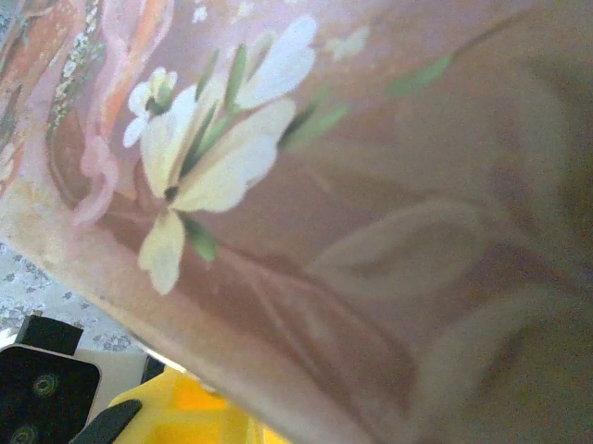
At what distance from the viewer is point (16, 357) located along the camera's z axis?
0.142 m

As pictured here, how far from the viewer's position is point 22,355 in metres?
0.142

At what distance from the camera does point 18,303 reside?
57.7cm

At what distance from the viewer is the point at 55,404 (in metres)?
0.138

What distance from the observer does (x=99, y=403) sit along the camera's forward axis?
0.502 ft
